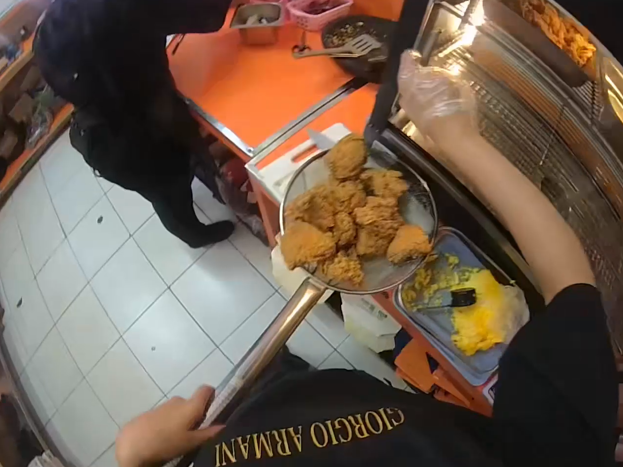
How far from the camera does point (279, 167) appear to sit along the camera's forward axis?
2.160 feet

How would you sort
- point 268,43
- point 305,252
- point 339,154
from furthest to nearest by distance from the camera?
1. point 268,43
2. point 339,154
3. point 305,252

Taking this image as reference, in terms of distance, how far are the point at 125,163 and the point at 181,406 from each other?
78.1 centimetres

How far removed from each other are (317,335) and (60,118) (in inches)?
101.07

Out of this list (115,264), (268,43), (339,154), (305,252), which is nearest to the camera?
(305,252)

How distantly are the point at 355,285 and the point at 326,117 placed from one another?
45.2cm

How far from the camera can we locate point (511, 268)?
21.88 inches

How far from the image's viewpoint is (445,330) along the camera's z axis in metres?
0.563

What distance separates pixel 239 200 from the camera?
1.432 meters

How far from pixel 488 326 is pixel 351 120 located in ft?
1.959

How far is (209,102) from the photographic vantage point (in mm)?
787

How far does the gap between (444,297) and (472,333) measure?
0.333 feet

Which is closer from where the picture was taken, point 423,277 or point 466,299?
point 466,299

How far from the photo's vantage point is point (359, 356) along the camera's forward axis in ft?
4.202

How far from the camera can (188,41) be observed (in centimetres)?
80.8

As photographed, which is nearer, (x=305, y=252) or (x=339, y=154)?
(x=305, y=252)

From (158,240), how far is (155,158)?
805 mm

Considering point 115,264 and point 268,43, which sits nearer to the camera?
point 268,43

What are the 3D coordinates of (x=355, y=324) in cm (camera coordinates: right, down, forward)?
(17.2, 34.9, 111.2)

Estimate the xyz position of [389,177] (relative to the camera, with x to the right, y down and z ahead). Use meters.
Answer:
(0.153, -0.111, 0.575)

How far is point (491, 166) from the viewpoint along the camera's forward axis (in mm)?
301

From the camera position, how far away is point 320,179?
64.6 centimetres

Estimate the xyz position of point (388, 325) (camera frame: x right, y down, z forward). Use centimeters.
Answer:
(27.7, 32.3, 101.2)
